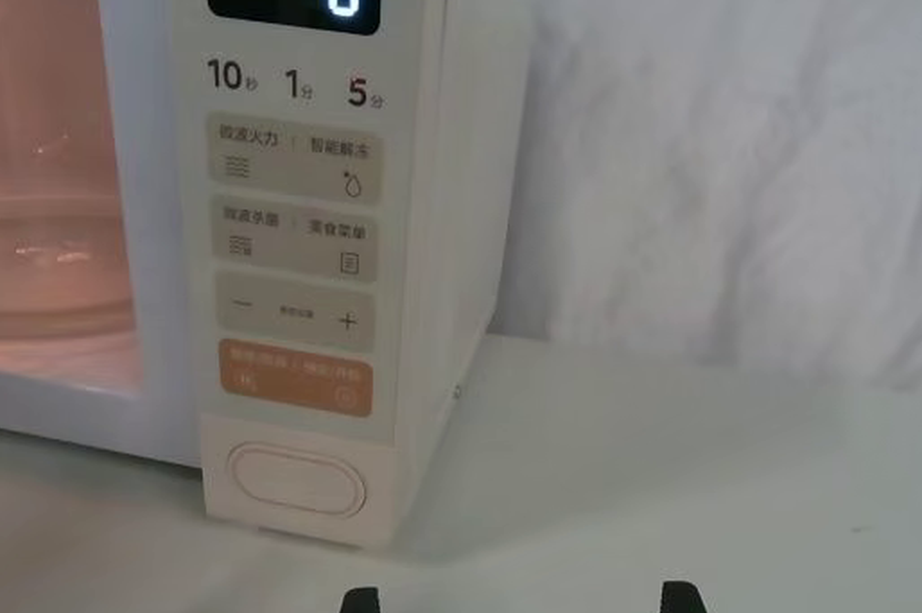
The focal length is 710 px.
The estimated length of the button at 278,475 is 2.2 in.
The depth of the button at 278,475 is 11.0 in.
